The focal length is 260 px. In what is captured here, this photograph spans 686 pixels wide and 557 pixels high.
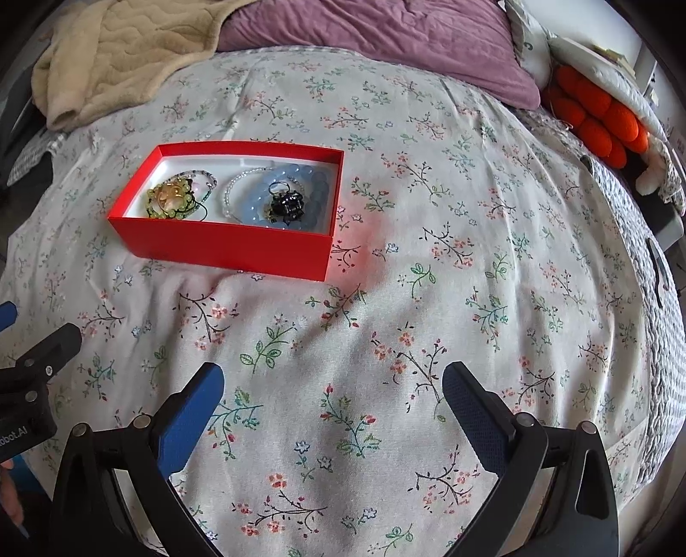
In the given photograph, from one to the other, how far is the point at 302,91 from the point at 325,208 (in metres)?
0.248

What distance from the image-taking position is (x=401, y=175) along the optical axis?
25.4cm

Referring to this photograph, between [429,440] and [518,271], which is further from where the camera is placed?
[518,271]

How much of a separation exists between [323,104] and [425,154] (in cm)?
15.3

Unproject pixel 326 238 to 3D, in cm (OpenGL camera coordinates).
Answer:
(-0.5, 3.0, -15.4)

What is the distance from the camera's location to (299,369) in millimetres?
170

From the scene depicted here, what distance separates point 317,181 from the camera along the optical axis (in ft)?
0.632

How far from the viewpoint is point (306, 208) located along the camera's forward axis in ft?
0.600

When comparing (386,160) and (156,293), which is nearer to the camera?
(156,293)

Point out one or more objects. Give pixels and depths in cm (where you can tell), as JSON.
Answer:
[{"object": "clear bead strand", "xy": [233, 188]}, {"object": "black flower ring", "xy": [287, 203]}, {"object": "red box", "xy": [223, 246], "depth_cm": 16.8}, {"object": "beige blanket", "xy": [120, 46]}, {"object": "purple pillow", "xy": [377, 34]}, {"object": "pale blue bead bracelet", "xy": [291, 180]}]

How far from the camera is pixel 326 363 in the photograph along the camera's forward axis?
172mm

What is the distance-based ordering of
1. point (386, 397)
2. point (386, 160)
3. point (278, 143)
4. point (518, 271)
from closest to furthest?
1. point (386, 397)
2. point (278, 143)
3. point (518, 271)
4. point (386, 160)

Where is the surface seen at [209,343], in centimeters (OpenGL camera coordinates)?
(-8.9, -3.8, -17.0)

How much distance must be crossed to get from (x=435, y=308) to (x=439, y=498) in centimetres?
14.5

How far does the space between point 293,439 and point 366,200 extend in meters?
0.212

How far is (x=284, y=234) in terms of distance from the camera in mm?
153

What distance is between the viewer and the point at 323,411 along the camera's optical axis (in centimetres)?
16.0

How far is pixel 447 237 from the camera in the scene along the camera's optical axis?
22.8cm
